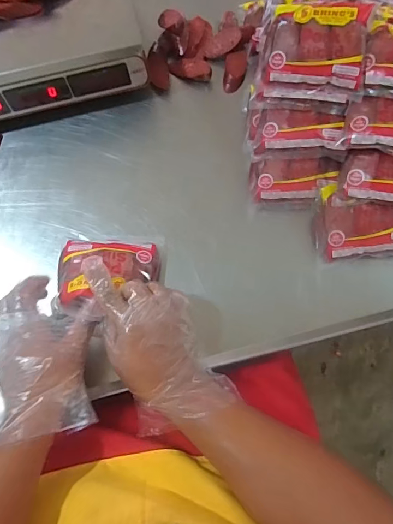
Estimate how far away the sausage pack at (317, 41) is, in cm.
53.0
